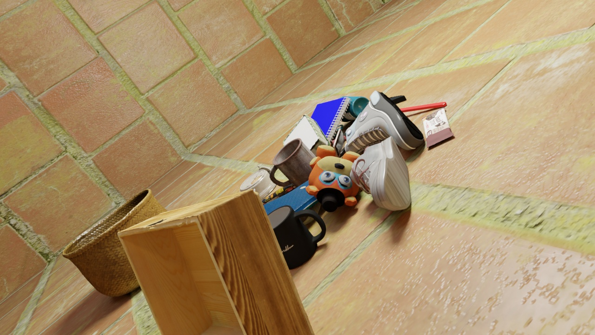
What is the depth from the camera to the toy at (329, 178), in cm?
85.5
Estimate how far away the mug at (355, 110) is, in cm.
123.7
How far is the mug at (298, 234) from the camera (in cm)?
77.3
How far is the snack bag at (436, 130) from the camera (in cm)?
89.0
